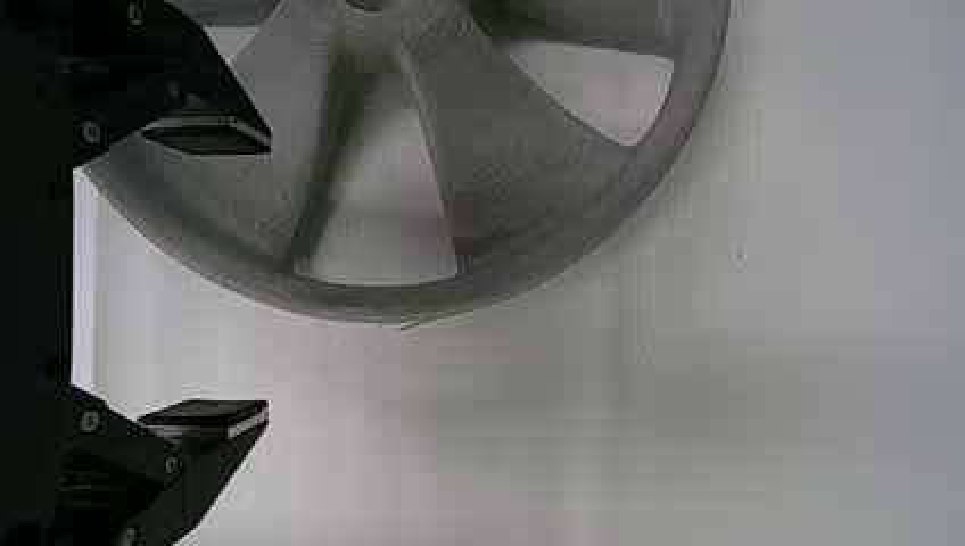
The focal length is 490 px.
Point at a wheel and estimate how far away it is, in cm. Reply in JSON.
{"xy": [545, 185], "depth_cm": 22.3}
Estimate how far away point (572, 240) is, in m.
0.20
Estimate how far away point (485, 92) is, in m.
0.22
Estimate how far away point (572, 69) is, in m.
0.24
